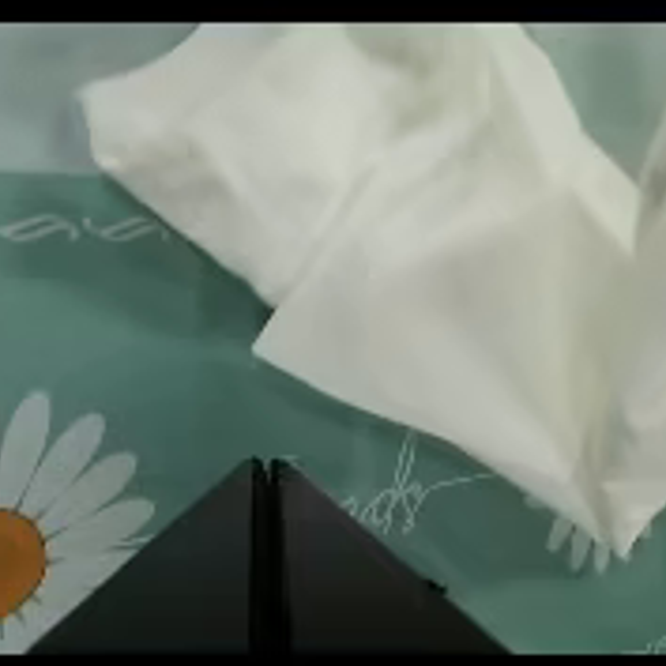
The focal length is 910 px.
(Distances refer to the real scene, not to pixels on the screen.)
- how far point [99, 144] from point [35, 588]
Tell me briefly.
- Somewhere around 15.6 cm.
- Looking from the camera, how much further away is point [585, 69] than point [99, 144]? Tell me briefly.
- Roughly 15.1 cm farther from the camera.
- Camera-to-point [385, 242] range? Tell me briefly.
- Somewhere near 38.7 cm.
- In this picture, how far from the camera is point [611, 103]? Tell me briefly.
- 48.1 cm.
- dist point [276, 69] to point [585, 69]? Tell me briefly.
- Looks like 18.7 cm.
